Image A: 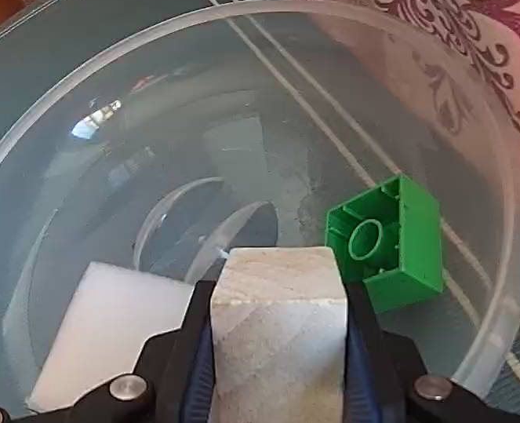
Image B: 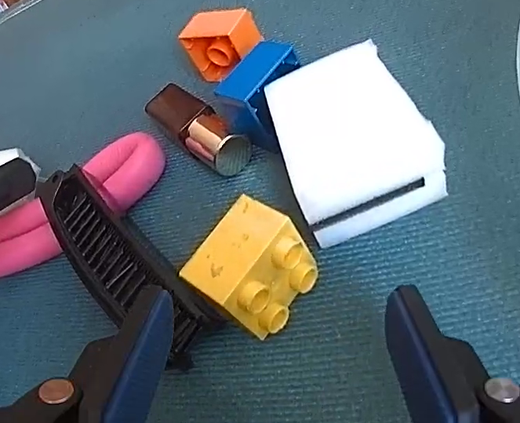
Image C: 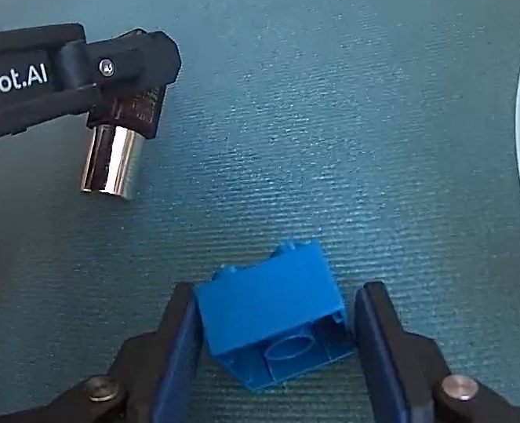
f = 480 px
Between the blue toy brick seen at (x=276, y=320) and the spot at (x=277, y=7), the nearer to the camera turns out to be the blue toy brick seen at (x=276, y=320).
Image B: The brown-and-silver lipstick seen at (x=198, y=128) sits 194 mm from the camera.
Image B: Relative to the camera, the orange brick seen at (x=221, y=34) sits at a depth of 204 mm.
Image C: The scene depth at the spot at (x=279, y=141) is 175 mm.
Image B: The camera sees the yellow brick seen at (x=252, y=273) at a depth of 132 mm.
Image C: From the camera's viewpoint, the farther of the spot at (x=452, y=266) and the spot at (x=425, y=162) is the spot at (x=425, y=162).
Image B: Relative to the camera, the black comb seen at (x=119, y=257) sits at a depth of 168 mm.
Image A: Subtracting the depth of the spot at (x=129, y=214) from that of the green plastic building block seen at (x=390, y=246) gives -69 mm.
